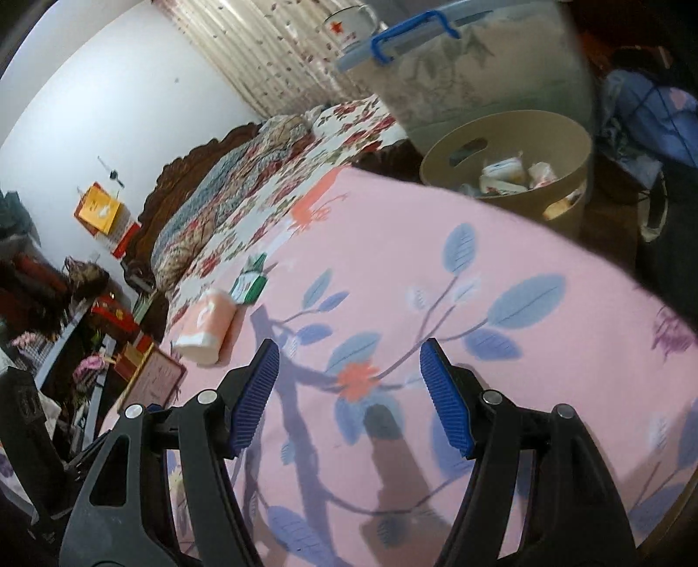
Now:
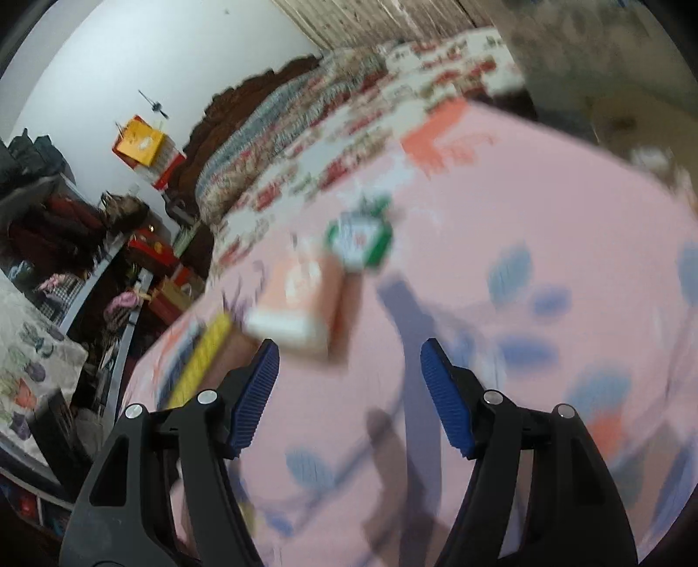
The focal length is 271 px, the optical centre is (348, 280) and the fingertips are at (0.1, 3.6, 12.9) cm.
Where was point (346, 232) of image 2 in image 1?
[240, 283]
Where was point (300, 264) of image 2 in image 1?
[206, 303]
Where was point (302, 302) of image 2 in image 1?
[203, 325]
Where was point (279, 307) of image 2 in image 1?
[192, 332]
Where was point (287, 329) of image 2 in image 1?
[194, 343]
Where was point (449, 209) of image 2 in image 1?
[299, 257]
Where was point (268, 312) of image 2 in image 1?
[186, 336]
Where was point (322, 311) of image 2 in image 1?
[214, 329]
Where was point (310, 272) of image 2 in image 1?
[209, 306]
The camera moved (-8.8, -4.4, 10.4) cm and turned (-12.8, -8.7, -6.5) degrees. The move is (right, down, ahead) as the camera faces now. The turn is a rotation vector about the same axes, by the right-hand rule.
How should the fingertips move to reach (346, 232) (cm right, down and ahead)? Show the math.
Same point in image 1: (240, 283)
Lens distortion: too large to triangulate
Depth ~ 28.4 cm
Right of the camera = (x - centre x) * depth / focal length = (346 - 348) * 28.4 / 271 = -0.2 cm
Down from the camera = (y - centre y) * depth / focal length = (232 - 280) * 28.4 / 271 = -5.0 cm
Offset = (right, down, depth) - fingertips = (-0.2, -5.0, 28.4) - (0.1, 3.6, 12.9) = (-0.3, -8.6, 15.5) cm
Between the fingers? no
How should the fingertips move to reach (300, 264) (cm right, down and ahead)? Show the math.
Same point in image 1: (206, 303)
Lens distortion: too large to triangulate
Depth ~ 20.9 cm
Right of the camera = (x - centre x) * depth / focal length = (300 - 348) * 20.9 / 271 = -3.7 cm
Down from the camera = (y - centre y) * depth / focal length = (264 - 280) * 20.9 / 271 = -1.2 cm
Offset = (right, down, depth) - fingertips = (-3.7, -1.2, 20.9) - (0.1, 3.6, 12.9) = (-3.8, -4.8, 8.0) cm
Between the fingers? no
